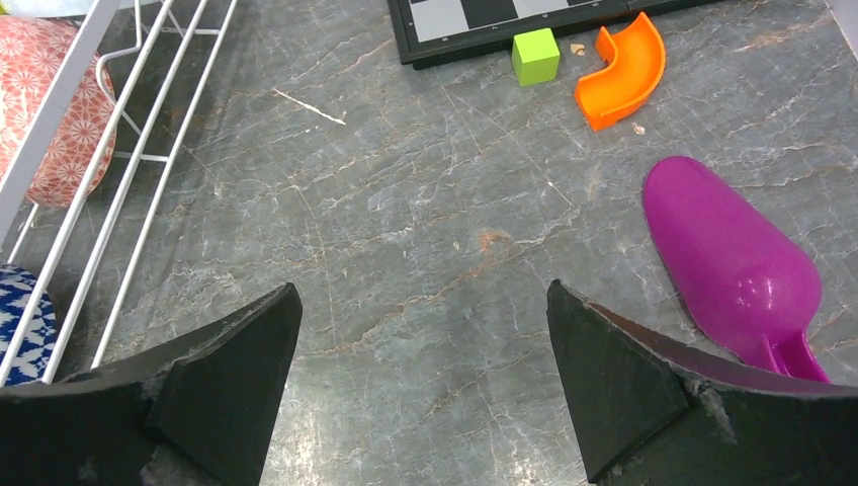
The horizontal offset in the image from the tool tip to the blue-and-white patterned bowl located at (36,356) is 0.222 m to the left.
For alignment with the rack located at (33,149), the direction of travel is left.
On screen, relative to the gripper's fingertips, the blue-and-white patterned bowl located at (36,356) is lower.
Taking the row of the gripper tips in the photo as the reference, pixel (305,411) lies below it.
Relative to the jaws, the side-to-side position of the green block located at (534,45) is 0.073 m to the right.
